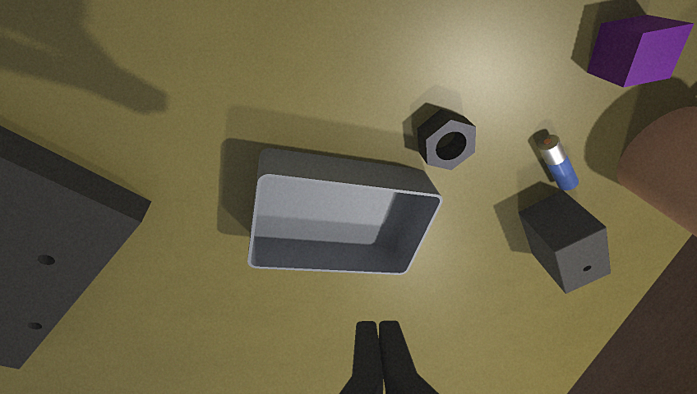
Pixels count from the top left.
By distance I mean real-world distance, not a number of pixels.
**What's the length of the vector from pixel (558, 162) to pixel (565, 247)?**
About 0.062 metres

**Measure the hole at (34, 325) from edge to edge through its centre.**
About 0.008 metres

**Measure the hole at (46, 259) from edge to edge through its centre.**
About 0.009 metres

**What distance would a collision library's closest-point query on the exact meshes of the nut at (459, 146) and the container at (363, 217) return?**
About 0.012 metres

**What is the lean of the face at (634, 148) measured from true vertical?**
About 0 degrees

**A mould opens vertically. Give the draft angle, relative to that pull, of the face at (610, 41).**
About 0 degrees

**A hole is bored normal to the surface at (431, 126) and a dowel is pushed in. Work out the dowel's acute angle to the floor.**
About 0 degrees

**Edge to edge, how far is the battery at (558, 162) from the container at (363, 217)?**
About 0.080 metres

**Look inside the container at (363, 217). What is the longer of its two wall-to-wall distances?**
About 0.114 metres

